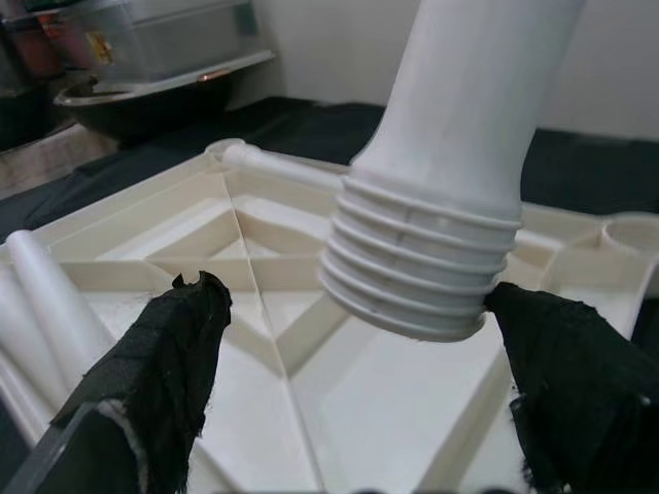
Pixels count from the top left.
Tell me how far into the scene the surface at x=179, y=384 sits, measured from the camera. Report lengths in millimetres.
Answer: Around 74 millimetres
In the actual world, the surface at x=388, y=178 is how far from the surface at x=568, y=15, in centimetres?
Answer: Around 5.3 centimetres
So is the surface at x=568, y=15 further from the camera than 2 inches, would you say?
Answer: Yes
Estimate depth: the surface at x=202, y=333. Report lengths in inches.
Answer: Around 3.4 inches
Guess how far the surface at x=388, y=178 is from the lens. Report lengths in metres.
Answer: Around 0.100 metres
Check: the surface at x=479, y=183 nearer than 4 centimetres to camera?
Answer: No
